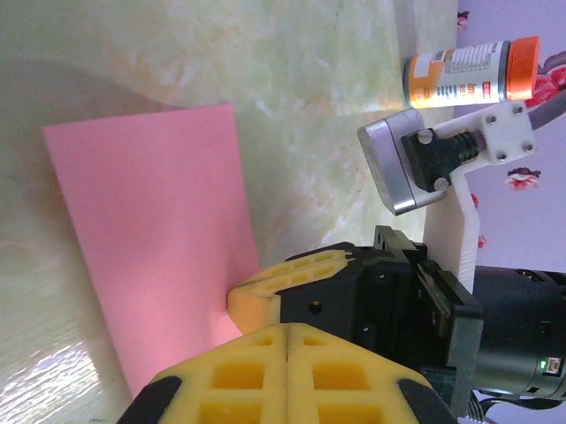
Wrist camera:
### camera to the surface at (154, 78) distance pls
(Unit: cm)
14

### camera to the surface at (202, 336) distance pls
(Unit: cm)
17

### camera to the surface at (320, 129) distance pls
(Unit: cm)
24

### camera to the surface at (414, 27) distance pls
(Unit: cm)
36

